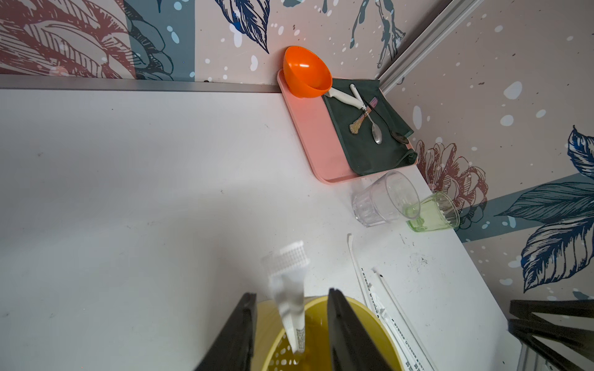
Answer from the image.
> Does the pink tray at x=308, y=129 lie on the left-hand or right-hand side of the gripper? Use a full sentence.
Relative to the end effector, the pink tray at x=308, y=129 falls on the right.
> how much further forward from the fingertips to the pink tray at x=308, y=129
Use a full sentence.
The along-axis distance from the fingertips to the pink tray at x=308, y=129 works out to 14.8 inches.
